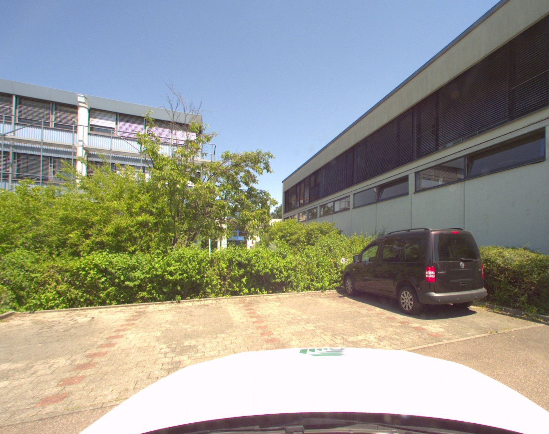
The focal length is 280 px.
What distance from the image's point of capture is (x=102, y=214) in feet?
27.6

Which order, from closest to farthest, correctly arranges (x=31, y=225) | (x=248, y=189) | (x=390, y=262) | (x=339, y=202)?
1. (x=390, y=262)
2. (x=31, y=225)
3. (x=248, y=189)
4. (x=339, y=202)

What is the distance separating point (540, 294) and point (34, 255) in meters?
11.8

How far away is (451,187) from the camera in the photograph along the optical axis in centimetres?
1012

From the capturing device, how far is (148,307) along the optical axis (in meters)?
7.46

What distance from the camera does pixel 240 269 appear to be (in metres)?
8.72

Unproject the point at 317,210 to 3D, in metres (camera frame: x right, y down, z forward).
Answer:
(3.81, -0.56, 23.68)

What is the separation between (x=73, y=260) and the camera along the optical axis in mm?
8439

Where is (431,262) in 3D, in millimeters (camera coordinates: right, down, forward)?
(3177, 890, 5157)

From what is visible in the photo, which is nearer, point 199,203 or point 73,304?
point 73,304

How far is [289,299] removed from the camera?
7822 millimetres

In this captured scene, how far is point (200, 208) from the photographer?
452 inches

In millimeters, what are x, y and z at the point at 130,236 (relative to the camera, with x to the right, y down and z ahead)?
(-3940, 591, 8611)

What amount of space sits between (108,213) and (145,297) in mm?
2539

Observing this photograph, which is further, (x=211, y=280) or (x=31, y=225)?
(x=31, y=225)

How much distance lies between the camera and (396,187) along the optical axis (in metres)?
16.3

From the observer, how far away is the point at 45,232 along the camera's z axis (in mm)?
8447

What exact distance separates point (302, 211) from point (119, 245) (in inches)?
811

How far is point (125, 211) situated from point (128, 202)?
0.26 meters

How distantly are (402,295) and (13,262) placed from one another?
9.28 metres

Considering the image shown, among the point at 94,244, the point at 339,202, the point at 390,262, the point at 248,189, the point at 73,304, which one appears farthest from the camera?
the point at 339,202

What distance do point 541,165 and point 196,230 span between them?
10427mm

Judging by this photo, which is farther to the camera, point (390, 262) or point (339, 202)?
point (339, 202)
